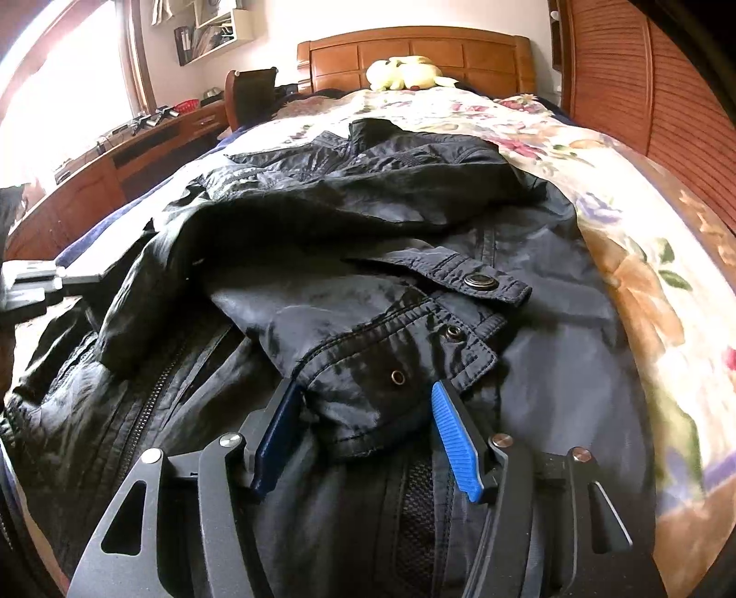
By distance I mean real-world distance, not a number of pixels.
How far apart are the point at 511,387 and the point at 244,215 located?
172 millimetres

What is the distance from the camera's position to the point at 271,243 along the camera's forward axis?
16.7cm

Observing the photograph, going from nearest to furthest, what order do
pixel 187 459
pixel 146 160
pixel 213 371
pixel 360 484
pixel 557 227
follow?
pixel 187 459, pixel 360 484, pixel 213 371, pixel 557 227, pixel 146 160

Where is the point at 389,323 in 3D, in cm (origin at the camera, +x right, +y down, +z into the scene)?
(1.1, 0.4, 12.2)

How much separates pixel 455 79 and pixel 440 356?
66.71 inches

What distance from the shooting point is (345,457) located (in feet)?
0.32

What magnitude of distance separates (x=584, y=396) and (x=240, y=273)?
0.632 ft

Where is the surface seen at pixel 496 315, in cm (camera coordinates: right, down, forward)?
(6.8, 0.1, 13.5)

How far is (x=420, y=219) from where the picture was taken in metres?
0.20

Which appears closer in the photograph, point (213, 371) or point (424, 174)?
point (213, 371)

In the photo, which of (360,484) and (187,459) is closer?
(187,459)

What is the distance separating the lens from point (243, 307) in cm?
13.2

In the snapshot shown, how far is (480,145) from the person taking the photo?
0.30 metres

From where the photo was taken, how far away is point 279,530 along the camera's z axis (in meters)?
0.08

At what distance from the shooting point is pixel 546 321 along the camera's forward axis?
137 millimetres

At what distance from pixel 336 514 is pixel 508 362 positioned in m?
0.10

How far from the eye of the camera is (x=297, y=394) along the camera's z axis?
0.339 ft

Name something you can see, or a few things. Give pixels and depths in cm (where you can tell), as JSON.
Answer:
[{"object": "black jacket", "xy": [368, 207], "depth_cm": 19.4}, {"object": "bed", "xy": [644, 285]}, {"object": "desk", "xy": [138, 147]}, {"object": "slatted wardrobe", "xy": [667, 115]}, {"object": "sleeve cuff", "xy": [391, 368], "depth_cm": 11.0}, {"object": "yellow plush", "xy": [405, 74], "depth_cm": 110.4}]
